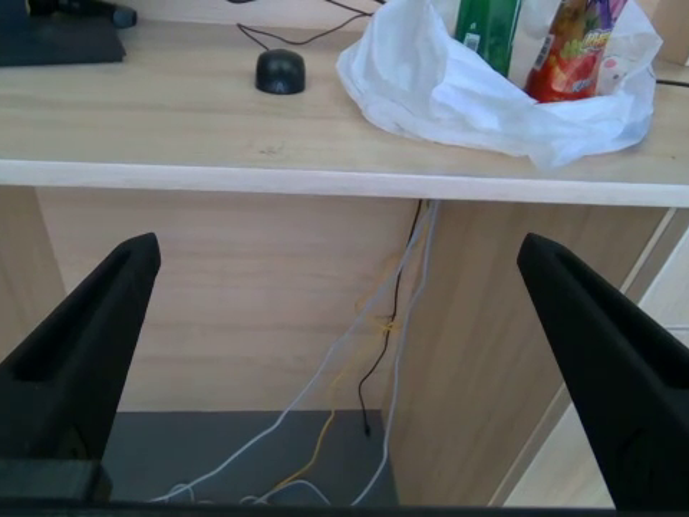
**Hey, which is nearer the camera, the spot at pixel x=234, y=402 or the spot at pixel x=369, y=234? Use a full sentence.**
From the camera's viewpoint, the closer of the spot at pixel x=234, y=402 and the spot at pixel x=369, y=234 is the spot at pixel x=369, y=234.

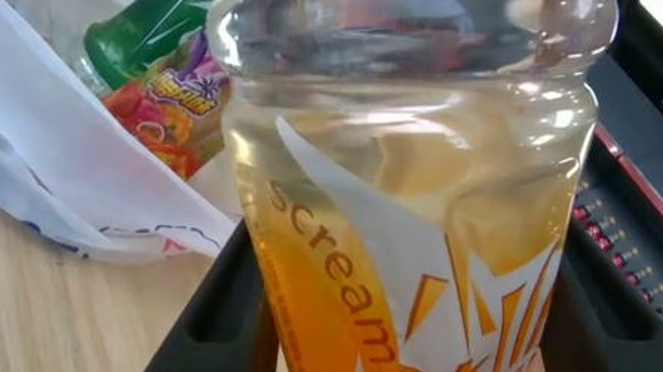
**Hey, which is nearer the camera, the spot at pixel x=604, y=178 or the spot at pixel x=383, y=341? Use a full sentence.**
From the camera's viewpoint, the closer of the spot at pixel x=604, y=178 and the spot at pixel x=383, y=341 is the spot at pixel x=383, y=341.

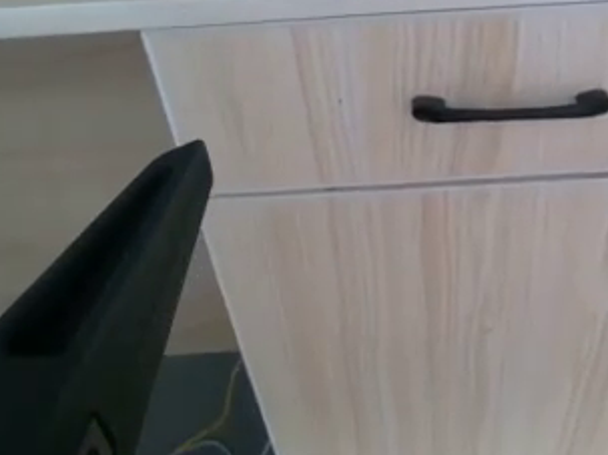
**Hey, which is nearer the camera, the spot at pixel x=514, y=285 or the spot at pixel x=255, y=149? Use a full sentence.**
From the camera's viewpoint, the closer of the spot at pixel x=514, y=285 and the spot at pixel x=255, y=149 is the spot at pixel x=255, y=149.

